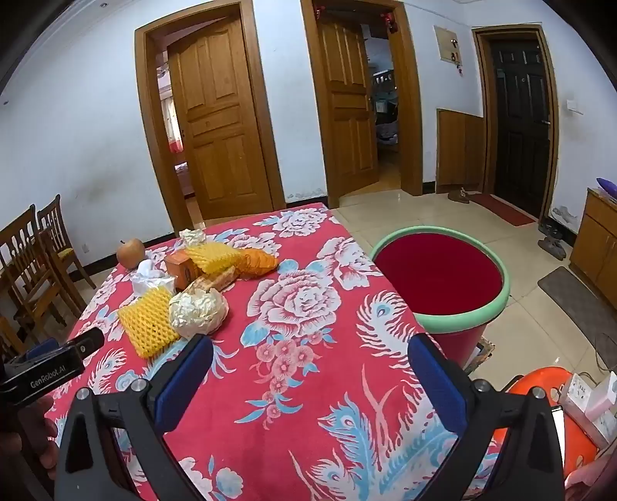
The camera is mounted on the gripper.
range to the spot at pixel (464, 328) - 23.0 cm
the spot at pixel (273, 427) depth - 15.6 cm
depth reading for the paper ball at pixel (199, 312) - 22.5 cm
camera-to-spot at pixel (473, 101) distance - 154.8 cm
